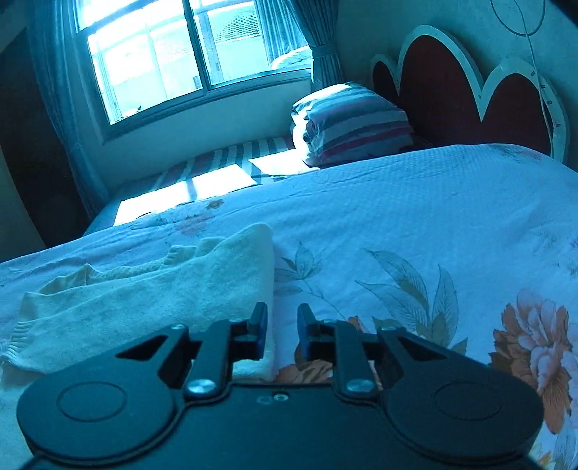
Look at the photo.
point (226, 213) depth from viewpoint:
37.3 centimeters.
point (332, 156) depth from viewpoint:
113.3 centimeters.
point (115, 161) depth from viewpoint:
171.3 centimeters.
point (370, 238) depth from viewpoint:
26.6 centimeters.
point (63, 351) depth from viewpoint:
20.3 centimeters.
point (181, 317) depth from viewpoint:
21.6 centimeters.
